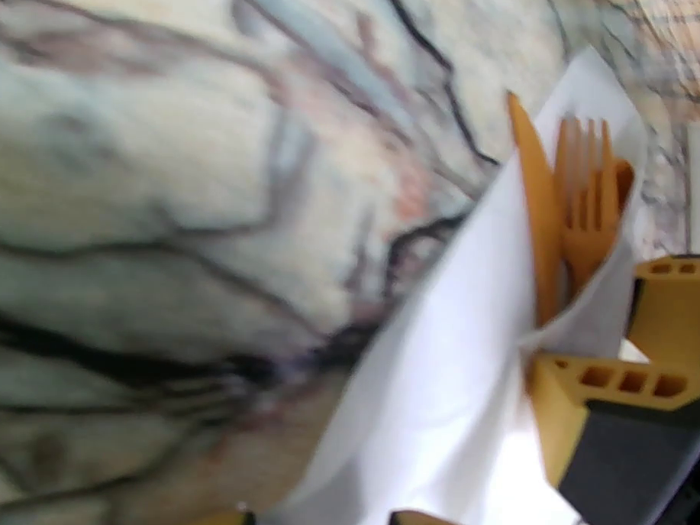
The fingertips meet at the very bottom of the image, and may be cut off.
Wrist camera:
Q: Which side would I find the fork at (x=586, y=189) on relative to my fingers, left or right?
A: right
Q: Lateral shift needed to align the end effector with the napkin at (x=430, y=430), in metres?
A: right 0.033 metres
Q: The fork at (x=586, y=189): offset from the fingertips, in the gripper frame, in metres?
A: right 0.091 metres; up 0.043 metres; forward 0.074 metres
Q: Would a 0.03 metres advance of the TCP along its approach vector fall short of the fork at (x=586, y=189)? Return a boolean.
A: true
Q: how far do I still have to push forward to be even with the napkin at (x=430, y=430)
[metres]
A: 0.028 metres
